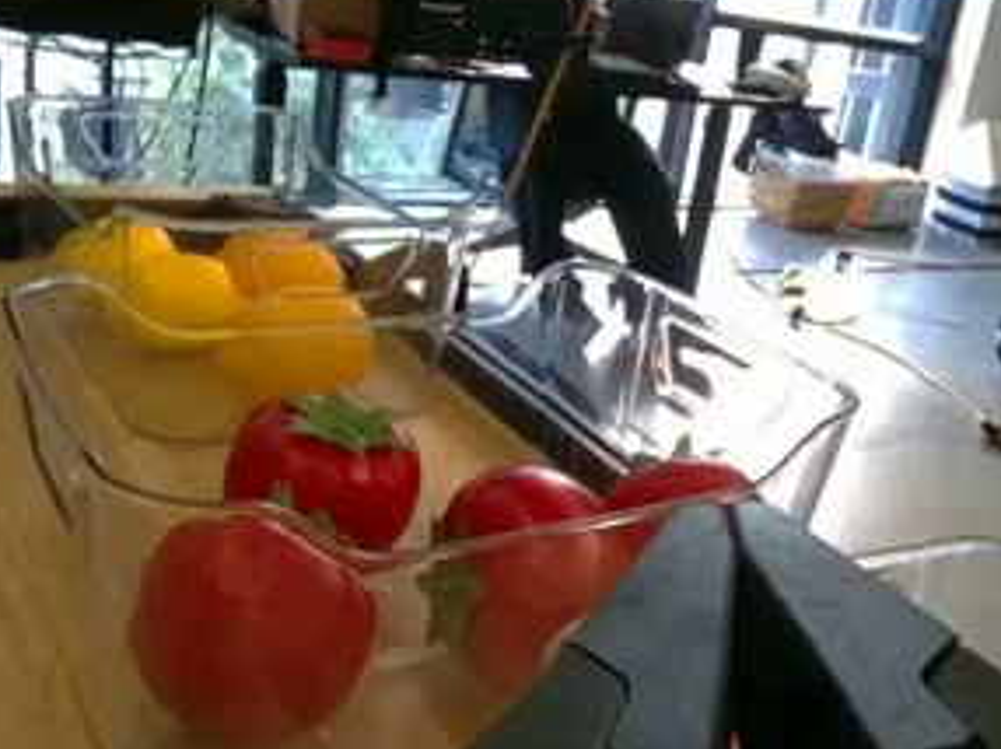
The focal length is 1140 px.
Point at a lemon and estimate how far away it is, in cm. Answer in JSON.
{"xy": [302, 351], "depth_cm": 53.8}
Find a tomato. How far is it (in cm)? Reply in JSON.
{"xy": [323, 460], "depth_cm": 38.5}
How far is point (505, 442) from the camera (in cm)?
56.4
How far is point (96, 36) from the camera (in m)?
1.044
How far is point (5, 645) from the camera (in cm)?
35.9
